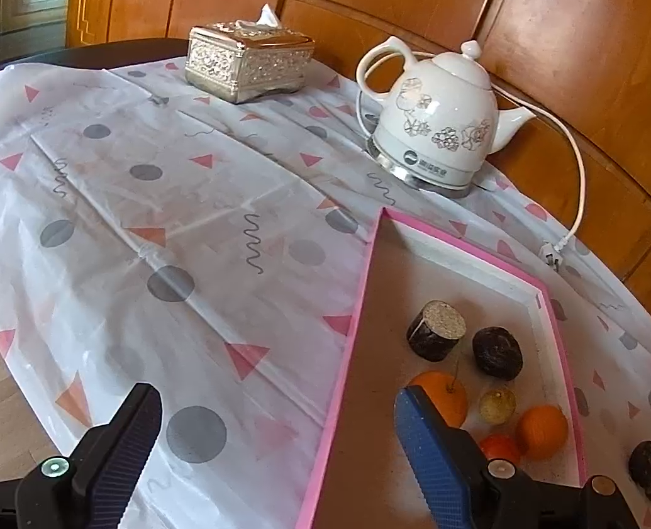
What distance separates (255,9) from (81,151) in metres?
0.566

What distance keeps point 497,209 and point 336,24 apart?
42.6cm

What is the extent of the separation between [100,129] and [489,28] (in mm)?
546

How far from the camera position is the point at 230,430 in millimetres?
179

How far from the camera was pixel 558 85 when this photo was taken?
17.37 inches

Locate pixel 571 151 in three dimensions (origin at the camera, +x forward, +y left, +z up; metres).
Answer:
(0.468, -0.366, 0.168)

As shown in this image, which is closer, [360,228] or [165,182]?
[165,182]

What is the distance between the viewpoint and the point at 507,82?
48.9 centimetres

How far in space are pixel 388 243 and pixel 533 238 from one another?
279 millimetres

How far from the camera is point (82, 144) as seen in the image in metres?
0.319

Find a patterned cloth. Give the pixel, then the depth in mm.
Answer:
(155, 199), 292 mm

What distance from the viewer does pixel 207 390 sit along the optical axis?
0.191 metres

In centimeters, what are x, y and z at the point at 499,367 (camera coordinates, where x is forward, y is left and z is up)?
(25.4, -12.8, -7.2)

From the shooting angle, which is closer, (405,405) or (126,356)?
(405,405)

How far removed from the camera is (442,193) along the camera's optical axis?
0.475m

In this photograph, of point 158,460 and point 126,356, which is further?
point 126,356

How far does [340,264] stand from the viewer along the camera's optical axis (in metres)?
0.308

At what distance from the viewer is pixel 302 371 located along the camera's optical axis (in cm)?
22.1
